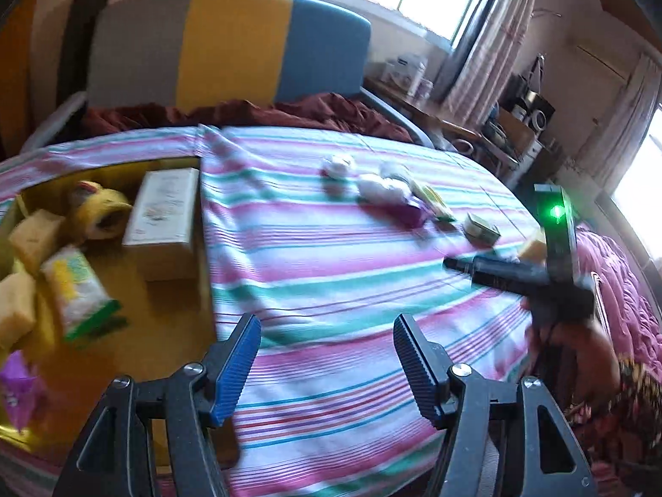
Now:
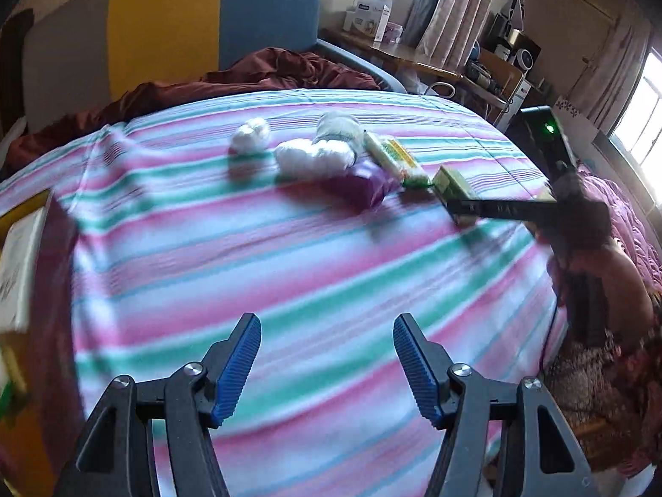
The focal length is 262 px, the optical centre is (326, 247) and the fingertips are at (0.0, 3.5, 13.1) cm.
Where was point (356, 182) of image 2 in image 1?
[410, 210]
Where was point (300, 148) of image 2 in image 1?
[377, 182]
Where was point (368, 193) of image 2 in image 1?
[417, 218]
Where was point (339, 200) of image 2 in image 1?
[397, 220]
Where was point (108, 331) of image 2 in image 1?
[247, 270]
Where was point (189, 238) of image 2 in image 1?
[305, 223]
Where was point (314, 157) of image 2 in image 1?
[386, 190]
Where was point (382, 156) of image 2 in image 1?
[423, 196]
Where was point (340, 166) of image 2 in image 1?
[401, 198]
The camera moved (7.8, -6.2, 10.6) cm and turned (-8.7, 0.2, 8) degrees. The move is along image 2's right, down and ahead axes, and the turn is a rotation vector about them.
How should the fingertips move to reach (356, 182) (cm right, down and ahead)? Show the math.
In image 1: (410, 210)
Lens distortion: too large to triangulate
Depth by eye ≈ 23.7 cm
Right of the camera = (x − centre x) × depth ÷ focal length = (356 − 326) × 23.7 ÷ 262 = 2.7 cm
Down from the camera = (y − centre y) × depth ÷ focal length = (182 − 247) × 23.7 ÷ 262 = -5.9 cm
From the fingertips = (right, down, depth) − fingertips = (2.7, -5.9, 23.7) − (0.0, 3.5, 13.1) = (2.7, -9.4, 10.6) cm
Is that point where the fingertips would close? no
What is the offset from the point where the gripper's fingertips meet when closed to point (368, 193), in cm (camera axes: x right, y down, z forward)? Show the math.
In image 1: (417, 218)
Lens distortion: too large to triangulate
Depth by eye ≈ 23.4 cm
Right of the camera ≈ 3.9 cm
Down from the camera ≈ -4.9 cm
From the fingertips = (right, down, depth) − fingertips = (3.9, -4.9, 23.4) − (0.0, 3.5, 13.1) = (3.9, -8.4, 10.3) cm
Is that point where the fingertips would close? no
